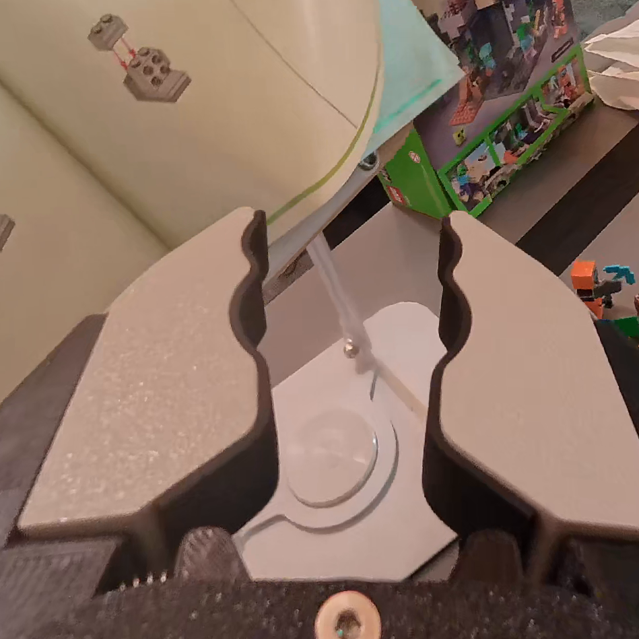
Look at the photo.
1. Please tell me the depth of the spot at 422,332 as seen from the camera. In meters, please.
I'd estimate 0.386 meters.
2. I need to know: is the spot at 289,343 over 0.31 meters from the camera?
Yes.
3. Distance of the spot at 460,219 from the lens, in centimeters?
About 11.7 centimeters.
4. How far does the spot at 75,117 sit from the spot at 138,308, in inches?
Around 5.6 inches, point to point.
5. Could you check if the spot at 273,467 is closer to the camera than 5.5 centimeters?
No.
